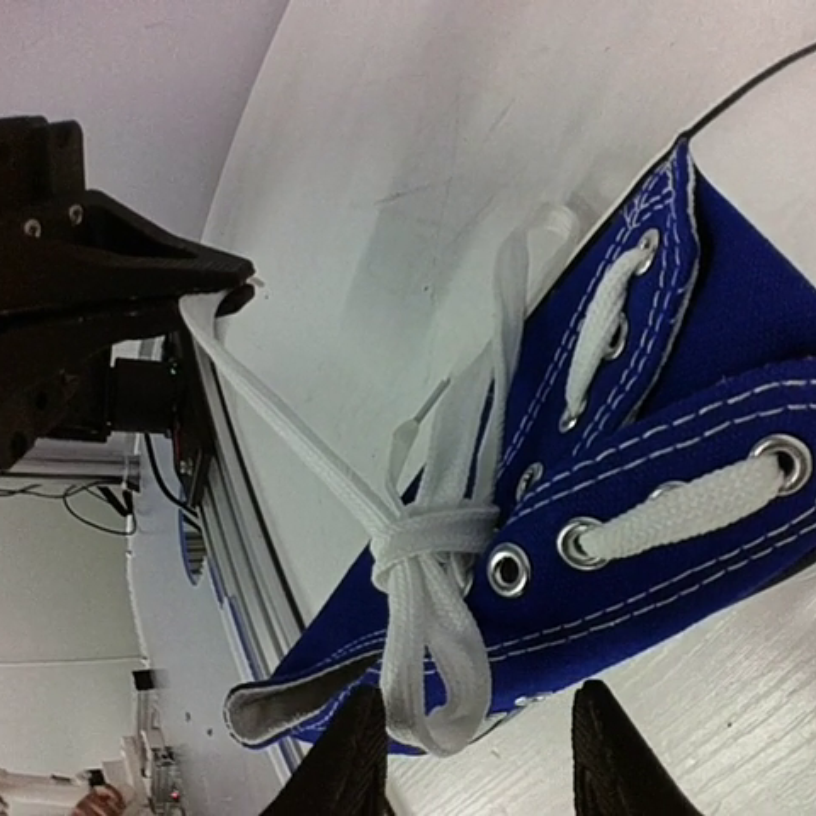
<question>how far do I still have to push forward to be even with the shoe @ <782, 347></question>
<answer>12mm</answer>
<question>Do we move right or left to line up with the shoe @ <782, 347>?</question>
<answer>right</answer>
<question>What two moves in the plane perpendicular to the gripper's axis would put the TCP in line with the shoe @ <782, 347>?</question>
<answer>42mm right and 61mm up</answer>
